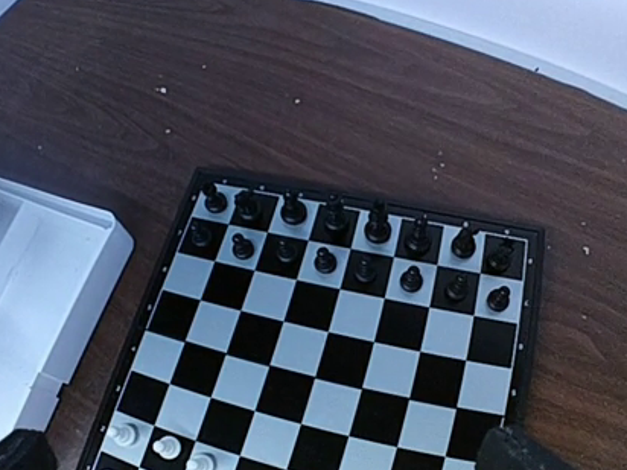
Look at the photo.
[INFO] the spot at pixel 46,189 distance from lens: 44.4 centimetres
[INFO] the spot at pixel 14,458 depth (from camera): 7.8 centimetres
[INFO] farther from lens, the spot at pixel 405,15 or the spot at pixel 440,268: the spot at pixel 405,15
[INFO] further back: the spot at pixel 563,397 or the spot at pixel 122,279: the spot at pixel 122,279
[INFO] the spot at pixel 338,393 camera range: 32.6 centimetres
